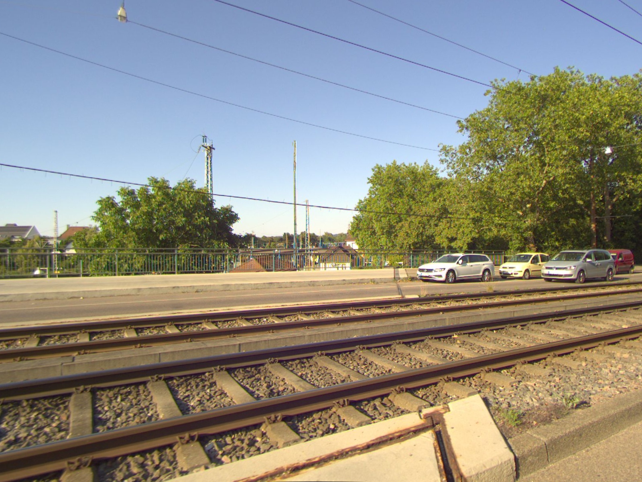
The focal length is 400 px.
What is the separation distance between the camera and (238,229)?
27081 millimetres

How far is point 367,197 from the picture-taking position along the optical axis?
2593 inches

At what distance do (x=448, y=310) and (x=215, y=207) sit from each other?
20.4 metres

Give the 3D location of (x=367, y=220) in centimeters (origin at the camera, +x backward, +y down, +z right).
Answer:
(-6811, -343, 794)

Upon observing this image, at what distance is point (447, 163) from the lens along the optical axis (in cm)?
3839

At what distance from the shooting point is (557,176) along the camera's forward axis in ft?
110

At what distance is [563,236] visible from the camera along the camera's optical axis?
37.7 metres

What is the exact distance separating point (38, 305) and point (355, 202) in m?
63.5

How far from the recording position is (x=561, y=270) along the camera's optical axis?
68.0 feet

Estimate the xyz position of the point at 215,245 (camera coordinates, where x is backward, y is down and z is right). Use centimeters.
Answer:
(-2358, 27, -630)

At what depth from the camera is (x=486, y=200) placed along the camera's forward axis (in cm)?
3709

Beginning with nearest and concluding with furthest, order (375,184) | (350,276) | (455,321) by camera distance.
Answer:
(455,321) → (350,276) → (375,184)

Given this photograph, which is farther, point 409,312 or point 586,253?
point 586,253

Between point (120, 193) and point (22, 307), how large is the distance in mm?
13289

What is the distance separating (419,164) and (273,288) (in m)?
55.0

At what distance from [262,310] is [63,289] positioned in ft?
29.1

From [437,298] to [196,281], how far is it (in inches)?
365

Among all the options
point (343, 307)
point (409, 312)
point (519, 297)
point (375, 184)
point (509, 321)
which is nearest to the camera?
point (509, 321)

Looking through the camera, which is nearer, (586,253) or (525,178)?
(586,253)

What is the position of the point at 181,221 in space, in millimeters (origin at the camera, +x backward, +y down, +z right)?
(-23268, -1075, -8217)

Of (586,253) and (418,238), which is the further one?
(418,238)

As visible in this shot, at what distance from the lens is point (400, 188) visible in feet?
207

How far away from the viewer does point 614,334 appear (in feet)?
20.4
